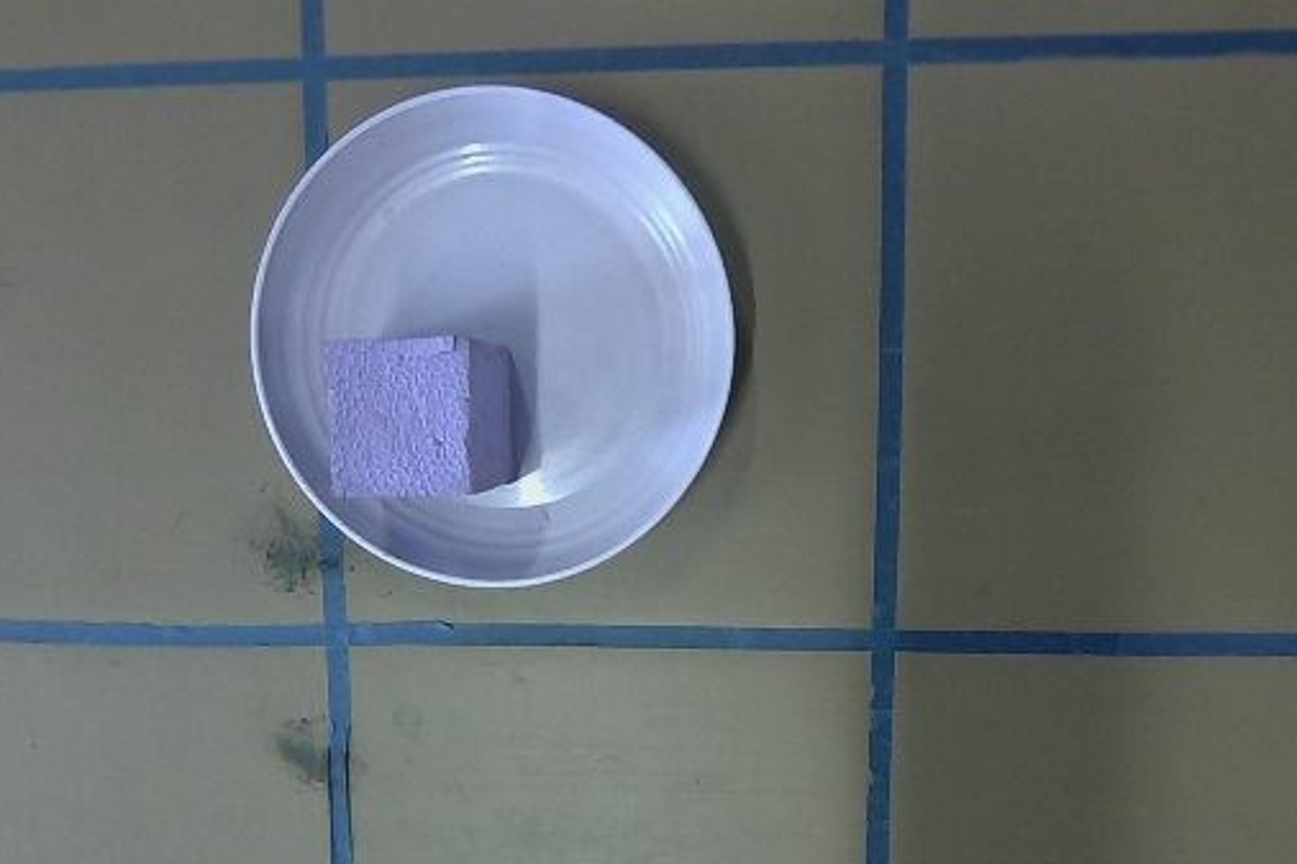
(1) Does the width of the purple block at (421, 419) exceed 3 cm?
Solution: yep
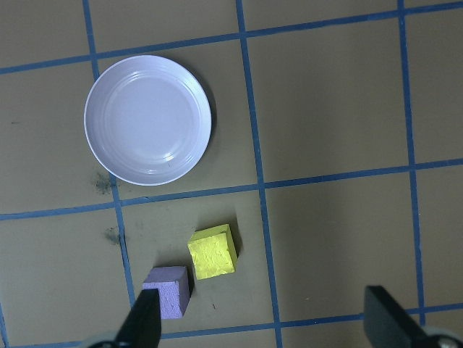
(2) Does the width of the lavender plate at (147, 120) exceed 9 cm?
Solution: yep
